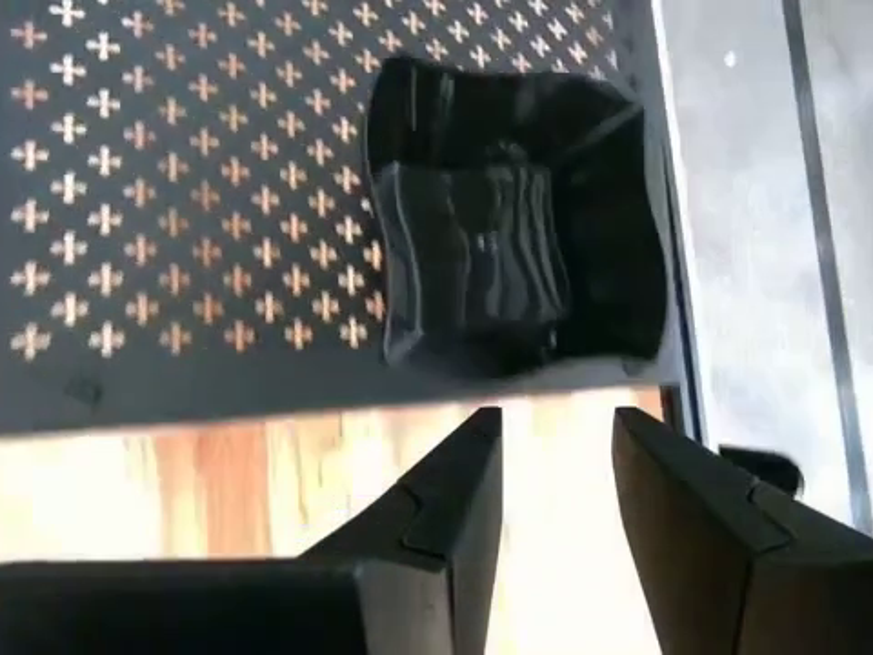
How much does the wrist need to advance for the fingertips to be even with the square mini plate located at (508, 217)? Measure in mm. Number only.
100
Tell me which way, left or right, the TCP should go for the square mini plate located at (508, 217).
left
